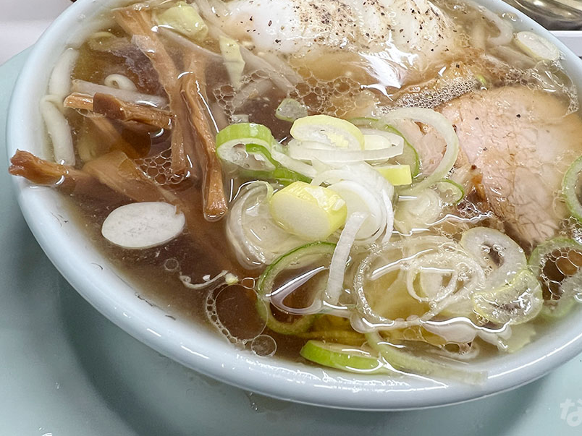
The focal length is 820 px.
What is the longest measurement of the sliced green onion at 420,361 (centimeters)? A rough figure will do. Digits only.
4

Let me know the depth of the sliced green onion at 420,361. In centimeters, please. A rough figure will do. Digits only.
24

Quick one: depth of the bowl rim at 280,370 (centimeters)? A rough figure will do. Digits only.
23

